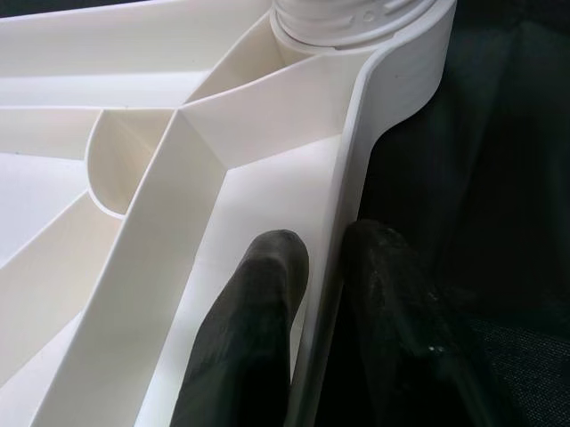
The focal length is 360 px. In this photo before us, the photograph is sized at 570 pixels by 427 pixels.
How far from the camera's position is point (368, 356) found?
6.7cm

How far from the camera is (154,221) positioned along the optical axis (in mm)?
126

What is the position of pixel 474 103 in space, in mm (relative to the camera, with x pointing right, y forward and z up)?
(69, 134, 42)

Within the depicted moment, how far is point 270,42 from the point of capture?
14.5cm

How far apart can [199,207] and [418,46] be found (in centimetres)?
9.6

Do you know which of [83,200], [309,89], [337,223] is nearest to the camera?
[337,223]

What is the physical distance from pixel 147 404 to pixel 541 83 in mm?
176

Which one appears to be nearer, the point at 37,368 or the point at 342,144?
the point at 342,144

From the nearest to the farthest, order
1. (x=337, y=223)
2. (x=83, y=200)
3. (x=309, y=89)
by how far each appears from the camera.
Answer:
(x=337, y=223) < (x=309, y=89) < (x=83, y=200)

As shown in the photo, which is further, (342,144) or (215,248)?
(215,248)

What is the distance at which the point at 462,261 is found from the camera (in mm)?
109

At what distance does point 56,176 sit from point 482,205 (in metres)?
0.20

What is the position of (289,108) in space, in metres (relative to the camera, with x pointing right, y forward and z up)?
(0.000, 0.128, 0.038)

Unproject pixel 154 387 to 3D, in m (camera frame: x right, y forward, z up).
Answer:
(-0.045, 0.118, -0.057)

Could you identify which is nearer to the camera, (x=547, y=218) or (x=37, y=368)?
(x=547, y=218)

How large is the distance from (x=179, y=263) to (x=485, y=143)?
118 millimetres

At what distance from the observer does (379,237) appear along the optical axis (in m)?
0.08

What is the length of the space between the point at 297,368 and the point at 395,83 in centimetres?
9.2

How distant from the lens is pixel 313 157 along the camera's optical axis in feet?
0.47

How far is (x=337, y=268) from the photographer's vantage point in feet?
0.30

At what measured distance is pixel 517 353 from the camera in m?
0.09

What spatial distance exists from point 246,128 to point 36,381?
12.7cm

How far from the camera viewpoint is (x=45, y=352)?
14.3 centimetres
